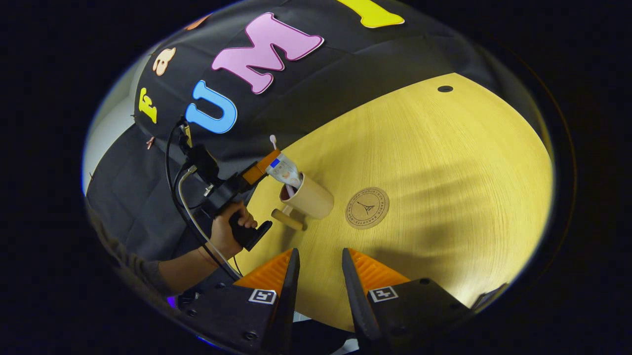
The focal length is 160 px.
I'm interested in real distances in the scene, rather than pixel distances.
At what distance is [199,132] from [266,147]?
440 mm

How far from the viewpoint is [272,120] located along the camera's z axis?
65.1 cm

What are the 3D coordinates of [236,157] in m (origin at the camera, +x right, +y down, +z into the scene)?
(-0.512, -0.182, 0.920)

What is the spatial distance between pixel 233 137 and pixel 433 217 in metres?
0.911

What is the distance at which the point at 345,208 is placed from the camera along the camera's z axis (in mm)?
322

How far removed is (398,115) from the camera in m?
0.359

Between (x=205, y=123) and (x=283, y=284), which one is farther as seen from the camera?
(x=205, y=123)

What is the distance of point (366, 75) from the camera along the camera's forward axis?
0.413 metres

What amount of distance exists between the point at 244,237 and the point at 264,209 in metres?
0.343

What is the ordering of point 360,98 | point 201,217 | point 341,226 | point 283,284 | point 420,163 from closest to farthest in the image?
point 283,284 < point 420,163 < point 341,226 < point 360,98 < point 201,217

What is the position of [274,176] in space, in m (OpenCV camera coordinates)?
(-0.081, -0.014, 0.304)

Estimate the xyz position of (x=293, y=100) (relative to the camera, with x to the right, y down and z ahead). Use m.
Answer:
(-0.092, -0.368, 0.552)

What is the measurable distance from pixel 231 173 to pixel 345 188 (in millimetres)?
916

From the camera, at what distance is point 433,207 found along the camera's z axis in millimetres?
185

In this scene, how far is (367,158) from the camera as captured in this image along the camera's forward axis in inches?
14.28

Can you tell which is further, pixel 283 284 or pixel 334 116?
pixel 334 116

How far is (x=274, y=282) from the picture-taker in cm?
8.9

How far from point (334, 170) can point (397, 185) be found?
0.204 m

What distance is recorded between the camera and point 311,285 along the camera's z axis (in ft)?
0.821

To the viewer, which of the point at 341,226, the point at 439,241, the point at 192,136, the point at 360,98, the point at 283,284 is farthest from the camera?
the point at 192,136

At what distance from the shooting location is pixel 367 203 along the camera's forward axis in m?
0.285

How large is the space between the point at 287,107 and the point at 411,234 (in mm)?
643
